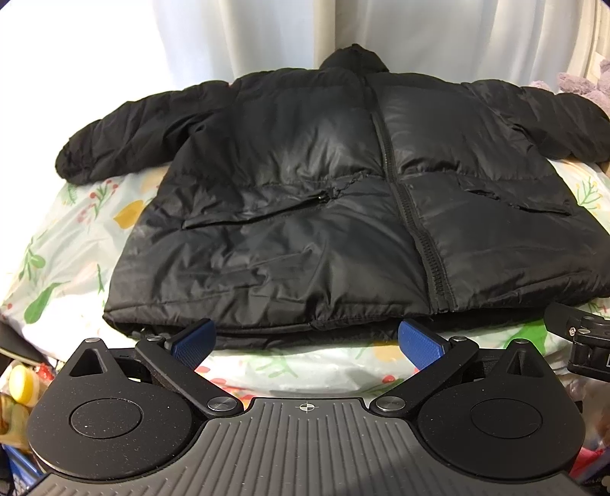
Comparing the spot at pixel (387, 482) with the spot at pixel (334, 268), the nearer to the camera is the spot at pixel (387, 482).
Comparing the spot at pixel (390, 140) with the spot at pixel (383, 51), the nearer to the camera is the spot at pixel (390, 140).
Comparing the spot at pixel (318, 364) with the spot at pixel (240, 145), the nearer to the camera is the spot at pixel (318, 364).
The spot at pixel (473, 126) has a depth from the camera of 374 millimetres.
